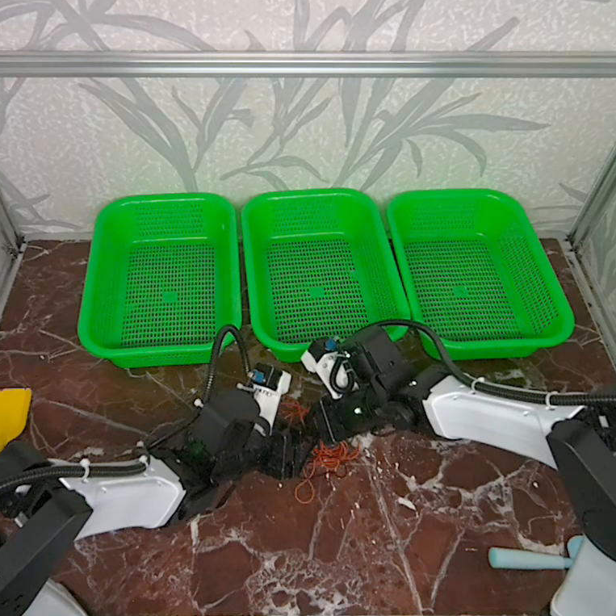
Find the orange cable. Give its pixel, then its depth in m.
(353, 471), 0.920 m
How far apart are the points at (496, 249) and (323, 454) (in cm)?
58.6
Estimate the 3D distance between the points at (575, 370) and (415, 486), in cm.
37.2
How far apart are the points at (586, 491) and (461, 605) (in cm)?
39.9
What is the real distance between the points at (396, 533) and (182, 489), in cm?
37.6
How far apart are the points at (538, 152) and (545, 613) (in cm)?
80.6
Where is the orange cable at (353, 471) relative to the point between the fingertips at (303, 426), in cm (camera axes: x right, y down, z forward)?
7.7, 7.0, 0.6
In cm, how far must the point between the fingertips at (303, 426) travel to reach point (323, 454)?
5.1
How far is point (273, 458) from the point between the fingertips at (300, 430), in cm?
10.5
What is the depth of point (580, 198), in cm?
121.0
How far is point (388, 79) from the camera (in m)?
1.02
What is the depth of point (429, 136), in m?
1.10
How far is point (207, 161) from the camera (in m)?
1.14
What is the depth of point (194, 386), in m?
1.02
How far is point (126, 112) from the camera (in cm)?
105.2
